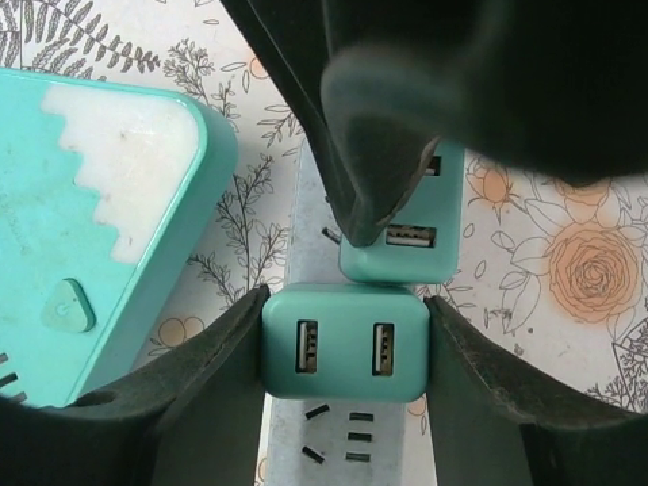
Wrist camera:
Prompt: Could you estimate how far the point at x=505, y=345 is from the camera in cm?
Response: 20.4 cm.

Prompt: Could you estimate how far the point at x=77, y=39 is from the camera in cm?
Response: 20.2 cm.

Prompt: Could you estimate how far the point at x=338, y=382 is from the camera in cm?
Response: 12.5 cm.

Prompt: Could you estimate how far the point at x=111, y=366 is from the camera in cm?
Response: 16.7 cm.

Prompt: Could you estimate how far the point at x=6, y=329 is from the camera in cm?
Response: 15.8 cm.

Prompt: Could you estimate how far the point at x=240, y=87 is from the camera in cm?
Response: 20.4 cm.

